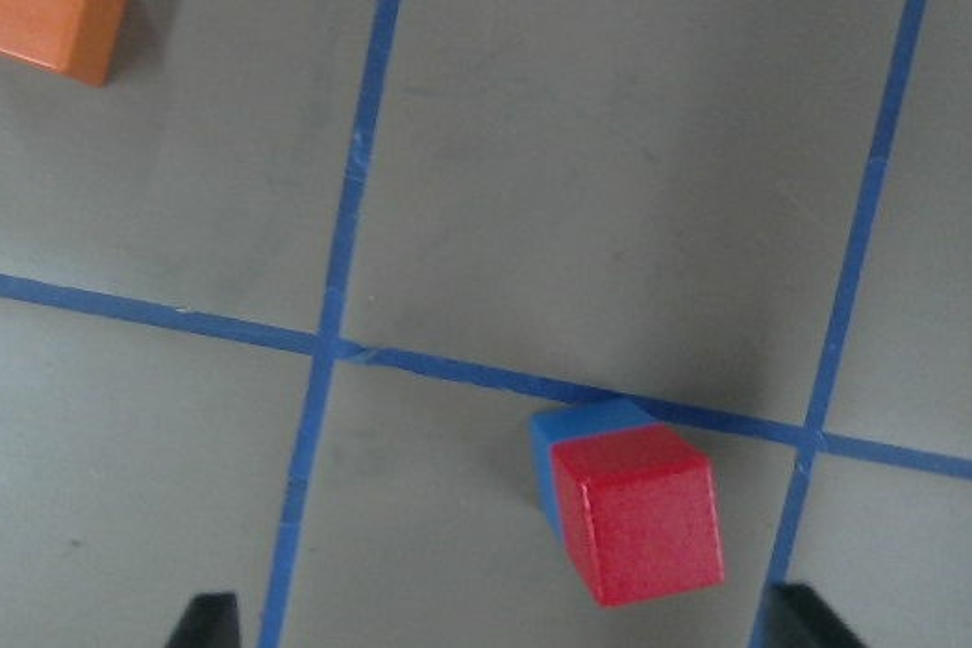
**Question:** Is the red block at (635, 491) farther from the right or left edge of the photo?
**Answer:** Left.

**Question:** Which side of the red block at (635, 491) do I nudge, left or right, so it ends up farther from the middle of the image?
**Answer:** Left.

